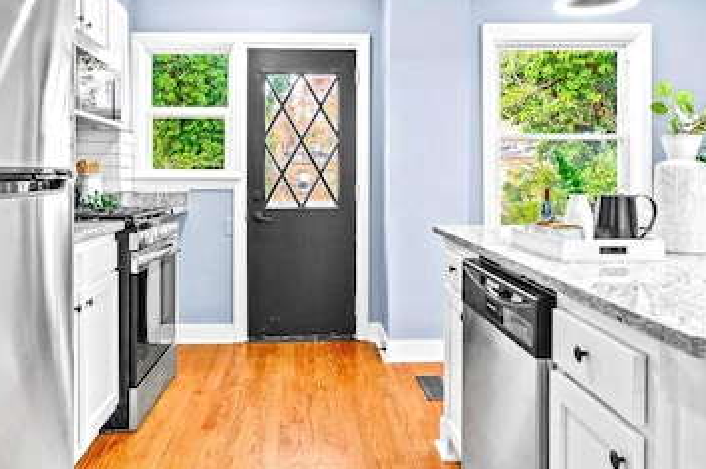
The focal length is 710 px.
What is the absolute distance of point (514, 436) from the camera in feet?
6.14

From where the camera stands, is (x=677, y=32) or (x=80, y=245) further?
(x=677, y=32)

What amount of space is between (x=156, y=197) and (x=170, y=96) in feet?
2.61

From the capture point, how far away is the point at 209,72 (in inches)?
195

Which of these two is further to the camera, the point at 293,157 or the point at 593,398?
the point at 293,157

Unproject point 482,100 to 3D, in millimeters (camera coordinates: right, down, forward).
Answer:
(910, -955, 5044)

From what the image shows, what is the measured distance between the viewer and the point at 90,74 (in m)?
3.74

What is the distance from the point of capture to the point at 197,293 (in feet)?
16.3

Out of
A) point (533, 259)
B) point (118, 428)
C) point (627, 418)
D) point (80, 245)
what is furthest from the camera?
point (118, 428)

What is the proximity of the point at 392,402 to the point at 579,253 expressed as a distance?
2062mm

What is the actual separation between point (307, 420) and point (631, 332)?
237 centimetres

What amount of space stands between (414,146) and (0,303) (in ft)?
11.2

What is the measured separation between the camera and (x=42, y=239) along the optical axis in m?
1.55

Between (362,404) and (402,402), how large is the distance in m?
0.21

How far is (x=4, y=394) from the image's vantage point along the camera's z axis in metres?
1.41

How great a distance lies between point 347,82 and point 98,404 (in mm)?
2879

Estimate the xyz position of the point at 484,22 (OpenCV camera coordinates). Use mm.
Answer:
(929, -1508, 5033)

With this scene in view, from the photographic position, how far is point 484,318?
2.12m

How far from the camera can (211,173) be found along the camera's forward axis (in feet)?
16.0

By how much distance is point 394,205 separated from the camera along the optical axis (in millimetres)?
4548

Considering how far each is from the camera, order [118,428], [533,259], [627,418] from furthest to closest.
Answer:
1. [118,428]
2. [533,259]
3. [627,418]

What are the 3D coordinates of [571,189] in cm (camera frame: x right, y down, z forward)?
(64, -14, 213)

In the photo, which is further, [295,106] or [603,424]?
[295,106]
